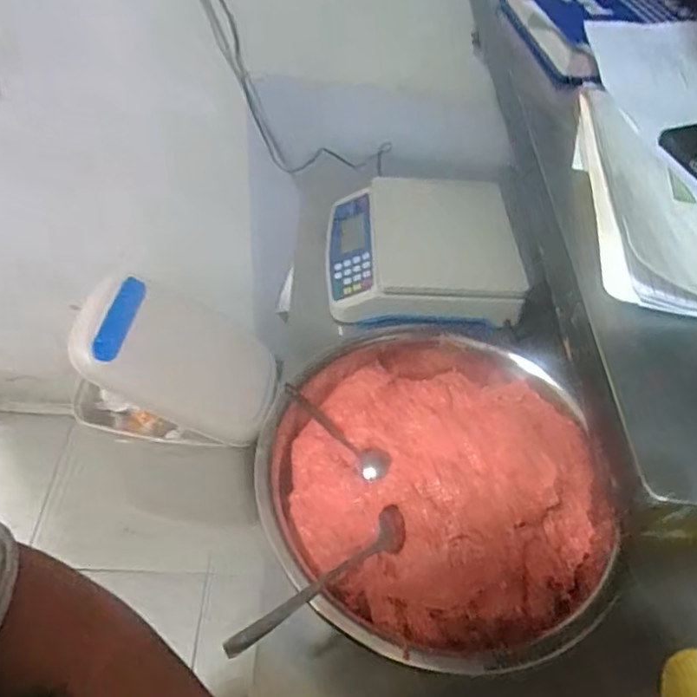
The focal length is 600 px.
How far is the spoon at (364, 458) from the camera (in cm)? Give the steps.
Edge pixels: (285, 391), (389, 466)
Actual span parallel to the image plane ~ 10.5 cm
Span in the image = sqrt((389 - 285)**2 + (466 - 391)**2) = 128 px
Depth = focal length * actual span / span in the image = 600 * 10.5 / 128 = 49.2 cm
